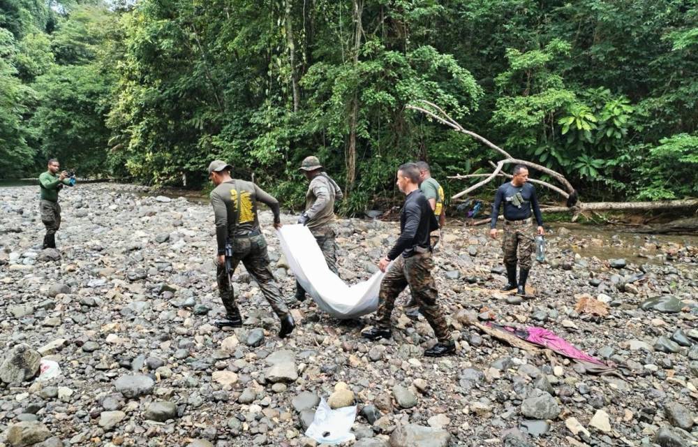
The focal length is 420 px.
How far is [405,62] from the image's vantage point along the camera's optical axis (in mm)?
11781

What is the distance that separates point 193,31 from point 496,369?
56.9ft

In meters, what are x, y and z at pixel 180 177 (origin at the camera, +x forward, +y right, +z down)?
(20.50, -8.26, -2.24)

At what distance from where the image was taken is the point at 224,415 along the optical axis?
11.6 ft

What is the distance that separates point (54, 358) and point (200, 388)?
1565mm

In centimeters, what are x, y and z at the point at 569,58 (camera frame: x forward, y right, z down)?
(1326, 700, -523)

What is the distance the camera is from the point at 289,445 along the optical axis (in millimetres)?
3240

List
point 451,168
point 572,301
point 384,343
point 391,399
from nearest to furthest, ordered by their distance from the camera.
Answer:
point 391,399 → point 384,343 → point 572,301 → point 451,168

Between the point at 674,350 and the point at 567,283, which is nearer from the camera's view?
the point at 674,350

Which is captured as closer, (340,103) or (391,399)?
(391,399)

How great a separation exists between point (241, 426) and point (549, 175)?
1282 cm

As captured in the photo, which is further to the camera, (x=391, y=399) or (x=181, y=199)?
(x=181, y=199)

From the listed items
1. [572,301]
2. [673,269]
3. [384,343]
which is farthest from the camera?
[673,269]

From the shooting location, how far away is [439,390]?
157 inches

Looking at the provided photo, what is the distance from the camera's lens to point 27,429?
3068 mm

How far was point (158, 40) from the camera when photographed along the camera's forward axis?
16.4 meters

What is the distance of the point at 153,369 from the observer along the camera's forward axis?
4.09 metres

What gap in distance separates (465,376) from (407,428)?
1.19m

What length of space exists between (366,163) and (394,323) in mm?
8942

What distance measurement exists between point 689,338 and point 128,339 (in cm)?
681

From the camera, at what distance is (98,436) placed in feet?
10.5

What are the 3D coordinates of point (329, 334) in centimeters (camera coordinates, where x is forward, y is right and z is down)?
(490, -22, 130)

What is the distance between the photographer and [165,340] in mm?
4672
